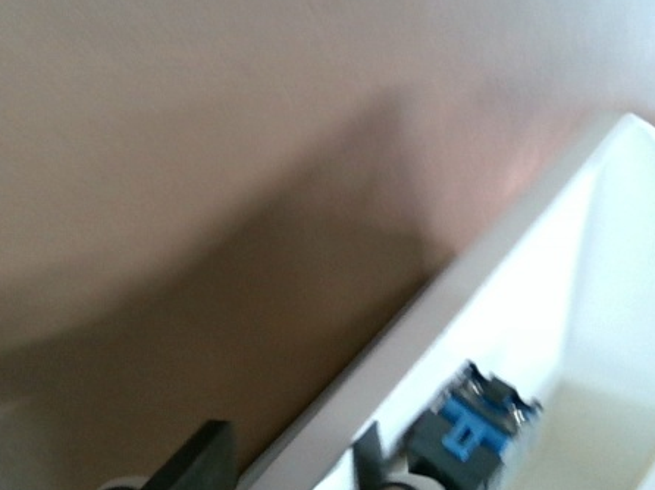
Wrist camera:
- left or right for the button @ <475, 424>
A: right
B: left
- A
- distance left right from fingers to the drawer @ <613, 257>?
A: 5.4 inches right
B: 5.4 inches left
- A
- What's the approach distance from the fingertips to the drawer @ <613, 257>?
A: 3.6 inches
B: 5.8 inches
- A
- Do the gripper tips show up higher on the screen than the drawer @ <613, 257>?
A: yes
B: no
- B
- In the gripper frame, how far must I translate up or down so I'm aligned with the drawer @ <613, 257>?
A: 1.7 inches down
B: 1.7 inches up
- B
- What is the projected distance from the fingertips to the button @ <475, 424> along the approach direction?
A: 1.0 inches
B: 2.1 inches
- A
